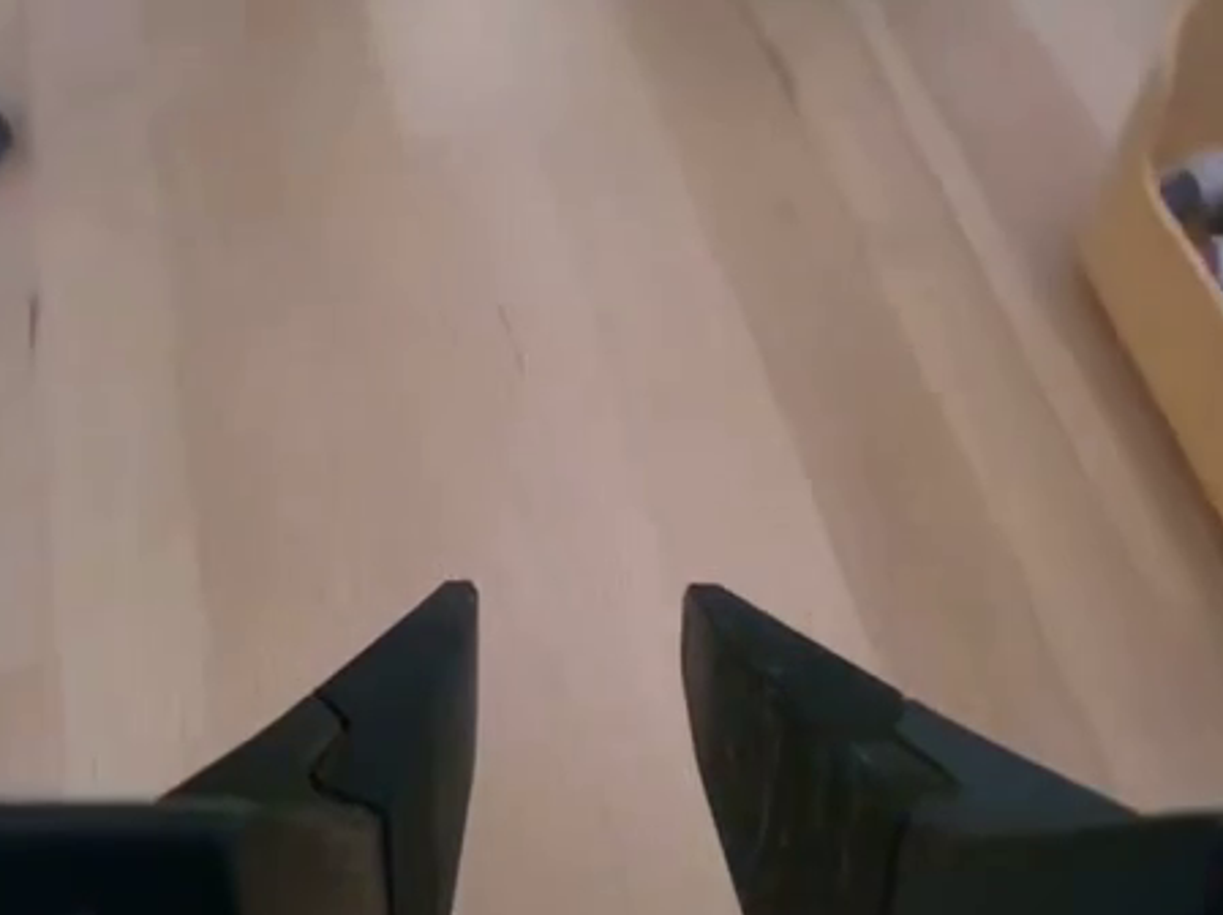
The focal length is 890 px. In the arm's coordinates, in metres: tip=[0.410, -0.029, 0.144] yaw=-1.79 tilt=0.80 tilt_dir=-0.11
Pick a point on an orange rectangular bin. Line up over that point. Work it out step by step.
Orange rectangular bin: at (1210, 325)
Going straight down, the gripper lands at: (603, 779)
Gap right in the picture ≈ 0.161 m
Gap up in the picture ≈ 0.104 m
Picture right, in the arm's axes = (cos(yaw), sin(yaw)) = (cos(-1.79), sin(-1.79)) = (-0.217, -0.976)
Picture up, in the arm's axes = (-sin(yaw), cos(yaw)) = (0.976, -0.217)
Move = gap right × picture right + gap up × picture up = 0.161 × (-0.217, -0.976) + 0.104 × (0.976, -0.217) = (0.067, -0.180) m
New position = tip + move = (0.410, -0.029) + (0.067, -0.180) = (0.477, -0.209) m
Distance to move = √(0.067² + (-0.180)²) = 0.192 m
Lined up already (within 0.02 m)? 0.192 ≥ 0.02, so no
